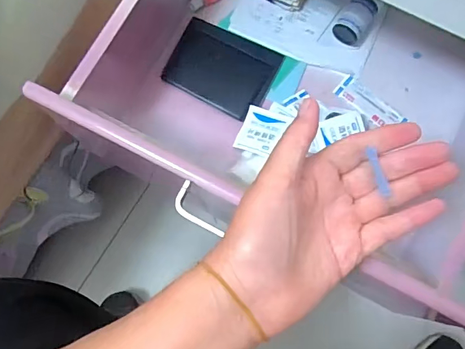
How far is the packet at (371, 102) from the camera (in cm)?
46.0
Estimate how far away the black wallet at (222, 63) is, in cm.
47.3
